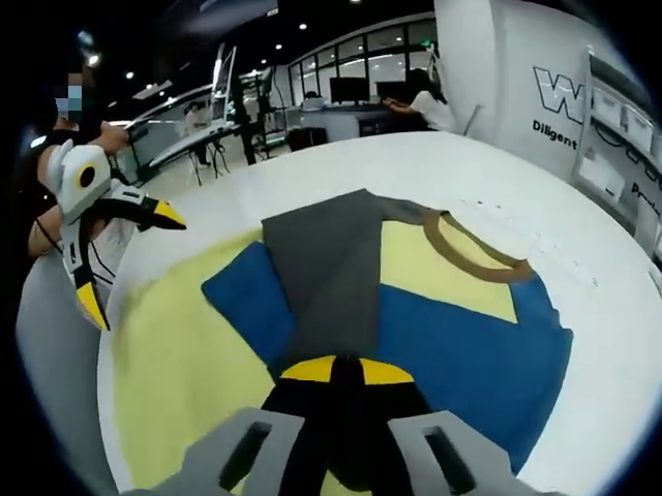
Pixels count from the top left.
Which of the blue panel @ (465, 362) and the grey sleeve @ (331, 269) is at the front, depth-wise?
blue panel
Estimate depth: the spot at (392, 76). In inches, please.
104.9
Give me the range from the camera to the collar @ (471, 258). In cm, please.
19.3
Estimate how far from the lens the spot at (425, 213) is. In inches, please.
10.1
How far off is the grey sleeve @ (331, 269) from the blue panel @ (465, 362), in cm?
13.4
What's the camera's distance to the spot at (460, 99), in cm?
151.6
